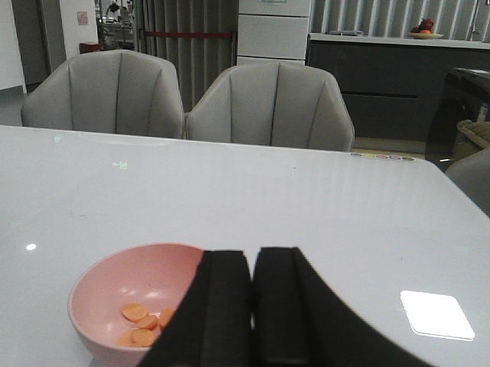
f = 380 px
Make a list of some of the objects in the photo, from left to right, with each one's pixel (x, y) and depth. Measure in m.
gray upholstered chair: [116, 91]; 1.203 m
orange carrot slice: [125, 339]; 0.326 m
orange carrot slice: [134, 313]; 0.353 m
orange carrot slice: [141, 337]; 0.323 m
orange carrot slice: [149, 322]; 0.346 m
pink bowl: [157, 277]; 0.378 m
orange carrot slice: [164, 316]; 0.356 m
gray upholstered chair: [278, 103]; 1.146 m
gray upholstered chair: [471, 173]; 0.711 m

